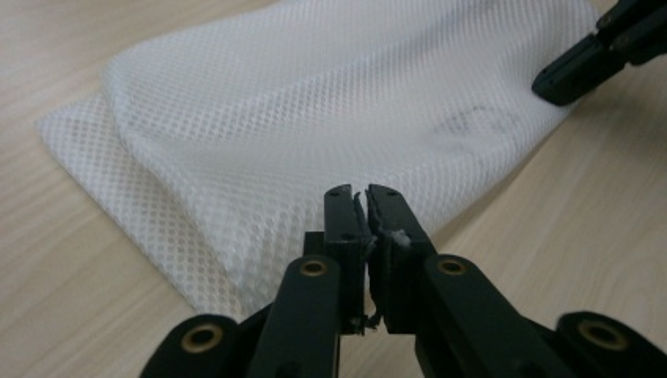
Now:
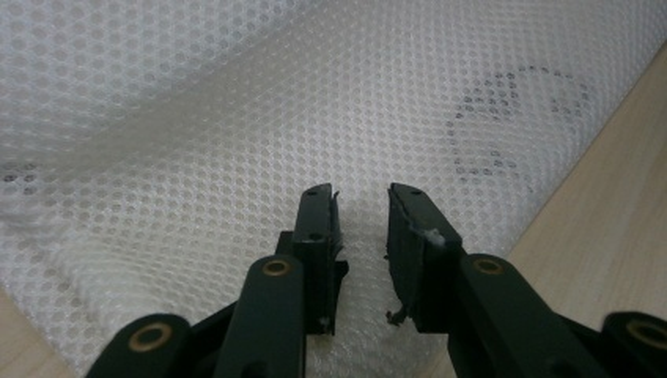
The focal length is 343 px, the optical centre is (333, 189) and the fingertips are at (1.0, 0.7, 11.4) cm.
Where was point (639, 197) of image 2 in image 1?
[563, 208]
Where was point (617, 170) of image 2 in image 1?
[550, 189]
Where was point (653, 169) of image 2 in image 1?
[576, 188]
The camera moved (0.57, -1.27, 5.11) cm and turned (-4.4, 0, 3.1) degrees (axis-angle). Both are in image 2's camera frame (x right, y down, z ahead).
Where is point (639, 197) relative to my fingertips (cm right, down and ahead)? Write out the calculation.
In image 1: (563, 208)
Lens distortion: small
Corrected for the turn = (563, 208) rotated by (4.4, 0, -3.1) degrees = (563, 169)
Shift in x = 563 - 639 = -76 px
Pixels from centre = 563 - 333 = 230 px
Depth = (focal length × move right - pixels from centre × move ahead) / shift = (343 × 0.57 - 230 × 5.11) / (-76) = (195.51 - 1175.3) / (-76) = -979.79 / (-76) = 12.9 cm
Right of the camera = (x - centre x) × depth / focal length = (639 - 333) × 12.9 / 343 = 11.5 cm
Down from the camera = (y - centre y) × depth / focal length = (197 - 189) × 12.9 / 343 = 0.3 cm
From the fingertips = (right, down, depth) - fingertips = (11.5, 0.3, 12.9) - (1.0, 0.7, 11.4) = (10.5, -0.4, 1.5) cm
Between the fingers? no
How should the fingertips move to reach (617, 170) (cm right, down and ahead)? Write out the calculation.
In image 1: (550, 189)
Lens distortion: small
Corrected for the turn = (550, 189) rotated by (4.4, 0, -3.1) degrees = (550, 151)
Shift in x = 550 - 617 = -67 px
Pixels from centre = 550 - 333 = 217 px
Depth = (focal length × move right - pixels from centre × move ahead) / shift = (343 × 0.57 - 217 × 5.11) / (-67) = (195.51 - 1108.87) / (-67) = -913.36 / (-67) = 13.6 cm
Right of the camera = (x - centre x) × depth / focal length = (617 - 333) × 13.6 / 343 = 11.3 cm
Down from the camera = (y - centre y) × depth / focal length = (170 - 189) × 13.6 / 343 = -0.8 cm
From the fingertips = (right, down, depth) - fingertips = (11.3, -0.8, 13.6) - (1.0, 0.7, 11.4) = (10.3, -1.5, 2.2) cm
Between the fingers? no
